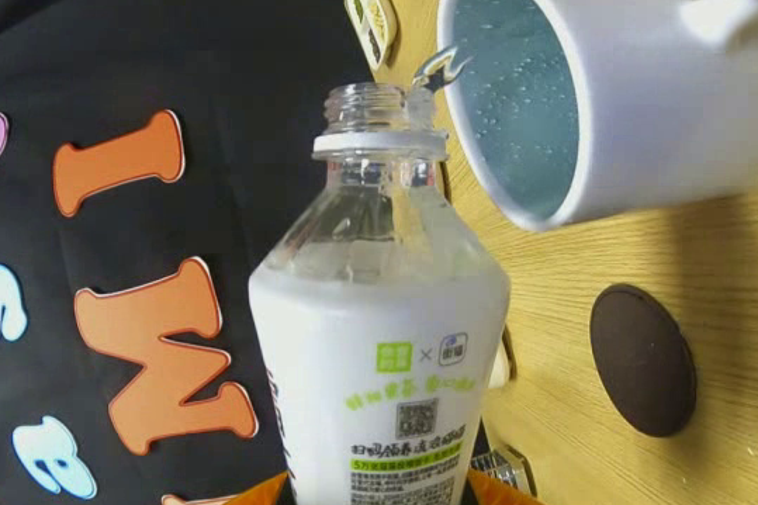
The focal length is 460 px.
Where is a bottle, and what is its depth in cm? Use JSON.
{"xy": [381, 283], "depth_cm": 8.3}
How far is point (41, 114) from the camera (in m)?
0.701
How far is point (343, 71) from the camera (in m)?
0.741
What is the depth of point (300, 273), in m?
0.087
